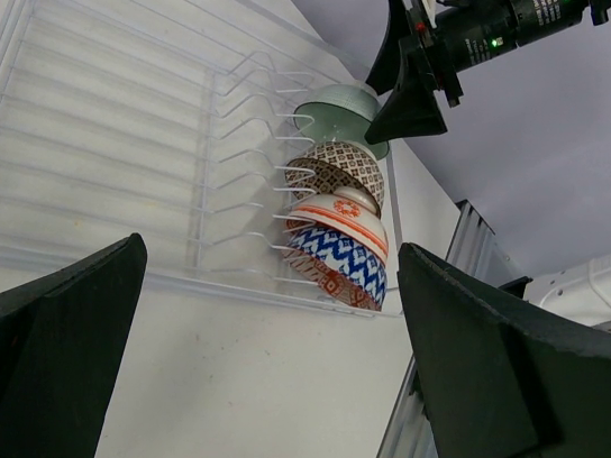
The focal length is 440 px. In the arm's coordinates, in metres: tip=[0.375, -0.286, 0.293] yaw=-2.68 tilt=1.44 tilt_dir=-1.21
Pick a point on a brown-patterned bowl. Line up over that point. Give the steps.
Brown-patterned bowl: pixel (338, 164)
Spot straight below the gripper: (79, 360)
Offset right in the picture ≈ 0.171 m
Offset up in the picture ≈ 0.186 m
Picture right, in the arm's axes = (cos(yaw), sin(yaw)) = (cos(-2.68), sin(-2.68)) = (-0.895, -0.445)
Picture up, in the arm's axes = (-sin(yaw), cos(yaw)) = (0.445, -0.895)
Move = offset right * picture right + offset up * picture up = 0.171 * (-0.895, -0.445) + 0.186 * (0.445, -0.895) = (-0.070, -0.243) m
Target = tip + move = (0.375, -0.286) + (-0.070, -0.243) = (0.305, -0.529) m
Length of the move = sqrt((-0.070)^2 + (-0.243)^2) = 0.253 m
Lined up already (within 0.02 m)? 0.253 >= 0.02, so no
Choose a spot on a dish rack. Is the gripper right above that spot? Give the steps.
Dish rack: pixel (126, 94)
Spot straight below the gripper: (79, 360)
Offset right in the picture ≈ -0.018 m (as if seen from straight overhead; perspective puts the point's pixel right of the landing spot)
Offset up in the picture ≈ 0.261 m
Picture right, in the arm's axes = (cos(yaw), sin(yaw)) = (cos(-2.68), sin(-2.68)) = (-0.895, -0.445)
Picture up, in the arm's axes = (-sin(yaw), cos(yaw)) = (0.445, -0.895)
Move = offset right * picture right + offset up * picture up = -0.018 * (-0.895, -0.445) + 0.261 * (0.445, -0.895) = (0.132, -0.226) m
Target = tip + move = (0.375, -0.286) + (0.132, -0.226) = (0.507, -0.512) m
Length of the move = sqrt(0.132^2 + (-0.226)^2) = 0.262 m
Lined up (within 0.02 m)? 0.262 >= 0.02, so no
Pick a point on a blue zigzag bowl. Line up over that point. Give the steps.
Blue zigzag bowl: pixel (328, 257)
Spot straight below the gripper: (79, 360)
Offset right in the picture ≈ 0.163 m
Offset up in the picture ≈ 0.090 m
Picture right, in the arm's axes = (cos(yaw), sin(yaw)) = (cos(-2.68), sin(-2.68)) = (-0.895, -0.445)
Picture up, in the arm's axes = (-sin(yaw), cos(yaw)) = (0.445, -0.895)
Move = offset right * picture right + offset up * picture up = 0.163 * (-0.895, -0.445) + 0.090 * (0.445, -0.895) = (-0.106, -0.153) m
Target = tip + move = (0.375, -0.286) + (-0.106, -0.153) = (0.269, -0.439) m
Length of the move = sqrt((-0.106)^2 + (-0.153)^2) = 0.186 m
Lined up already (within 0.02 m)? 0.186 >= 0.02, so no
